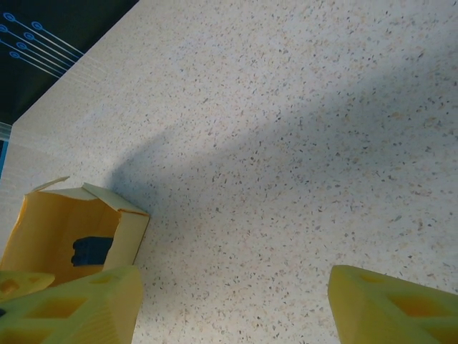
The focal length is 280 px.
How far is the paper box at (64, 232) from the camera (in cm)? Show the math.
True span ~ 12.0 cm
Edges: (18, 217), (134, 256)
Span in the image = sqrt((134 - 18)**2 + (256 - 217)**2) = 122 px
Depth = focal length * true span / span in the image = 280 * 12.0 / 122 = 27.5 cm
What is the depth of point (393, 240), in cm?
17.8
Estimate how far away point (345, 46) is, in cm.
23.2
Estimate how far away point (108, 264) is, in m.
0.295
